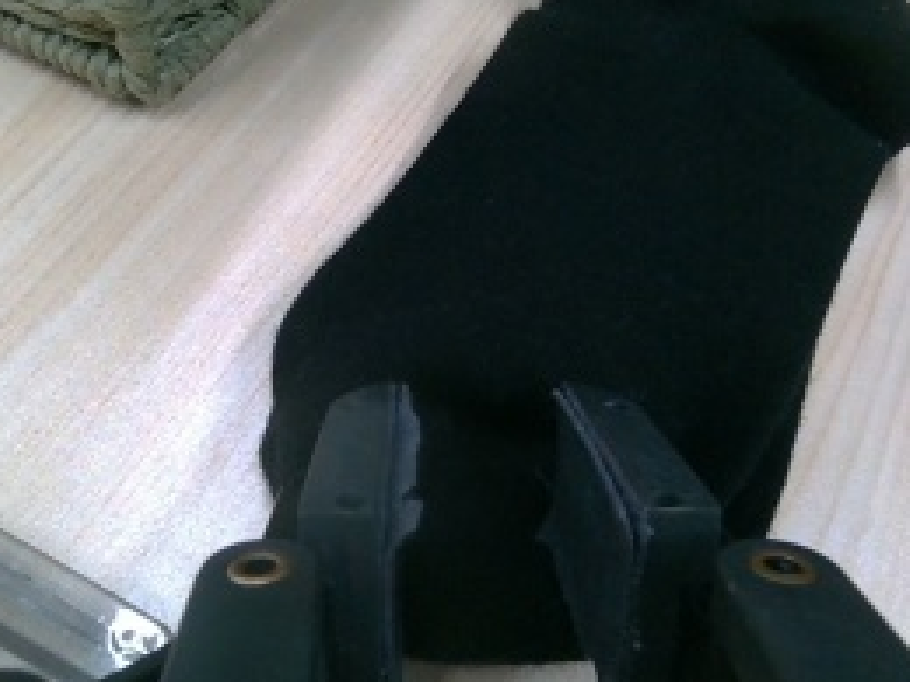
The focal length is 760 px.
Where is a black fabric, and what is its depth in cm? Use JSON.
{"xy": [603, 239], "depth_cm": 11.8}
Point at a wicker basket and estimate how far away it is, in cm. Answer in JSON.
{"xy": [131, 33], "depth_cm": 13.1}
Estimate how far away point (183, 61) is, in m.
0.14
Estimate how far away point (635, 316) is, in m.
0.10
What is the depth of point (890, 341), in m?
0.15
